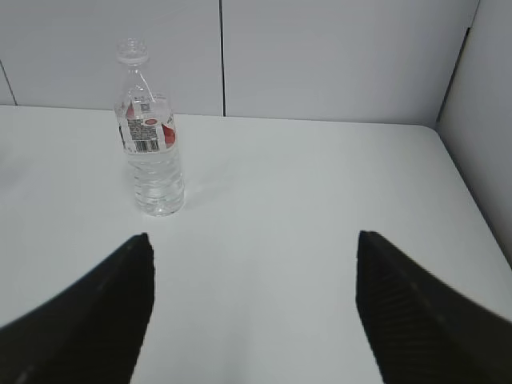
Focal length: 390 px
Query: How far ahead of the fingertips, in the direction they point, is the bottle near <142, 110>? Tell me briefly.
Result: The bottle near <142, 110>: 0.330 metres.
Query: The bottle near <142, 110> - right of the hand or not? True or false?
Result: False
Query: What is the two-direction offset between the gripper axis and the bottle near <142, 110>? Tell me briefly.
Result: Shift 0.117 metres left and 0.039 metres down.
